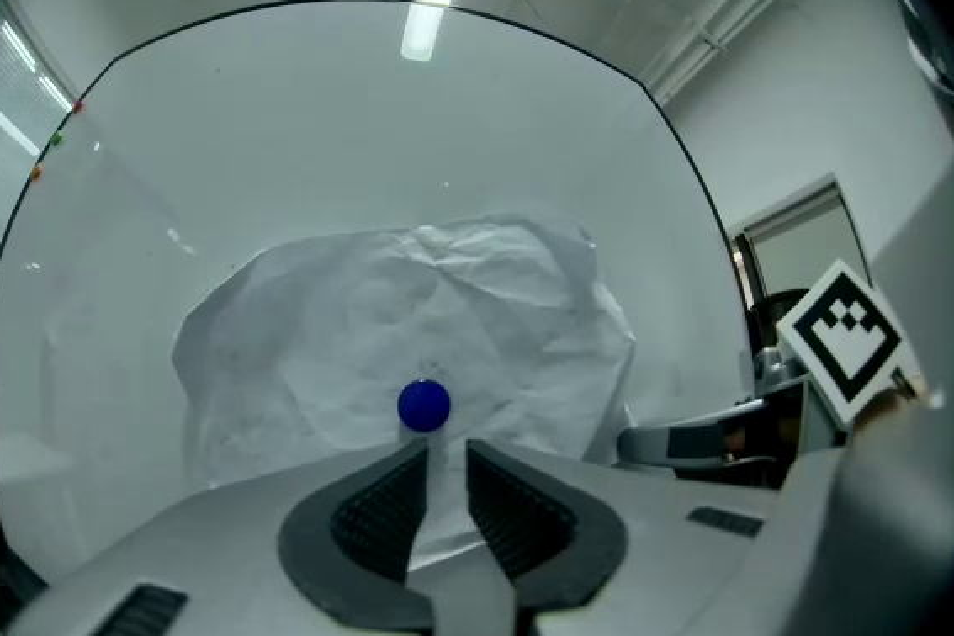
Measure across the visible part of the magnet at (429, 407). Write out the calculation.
Actual size ≈ 2.9 cm
Edges: (397, 407), (450, 407)
Size in the image = 450 - 397 = 53 px
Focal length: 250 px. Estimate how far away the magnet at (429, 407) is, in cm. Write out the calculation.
Distance from the camera = focal length × actual size / size in the image = 250 × 2.9 / 53 = 13.7 cm
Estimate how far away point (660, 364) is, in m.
0.20
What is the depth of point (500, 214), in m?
0.18
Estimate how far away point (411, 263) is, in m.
0.16
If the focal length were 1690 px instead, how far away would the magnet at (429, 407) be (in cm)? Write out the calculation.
Distance from the camera = focal length × actual size / size in the image = 1690 × 2.9 / 53 = 92.5 cm
